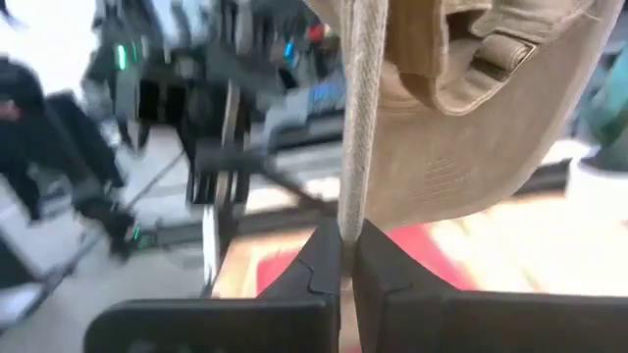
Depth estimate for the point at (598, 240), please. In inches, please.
approx. 18.1 in
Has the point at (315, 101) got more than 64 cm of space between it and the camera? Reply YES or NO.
YES
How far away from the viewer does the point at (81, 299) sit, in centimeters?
approx. 191.6 cm
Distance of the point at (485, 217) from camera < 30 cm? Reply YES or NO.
NO
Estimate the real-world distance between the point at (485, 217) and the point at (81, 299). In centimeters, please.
approx. 228.3 cm
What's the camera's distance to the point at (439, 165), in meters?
approx. 0.151 m
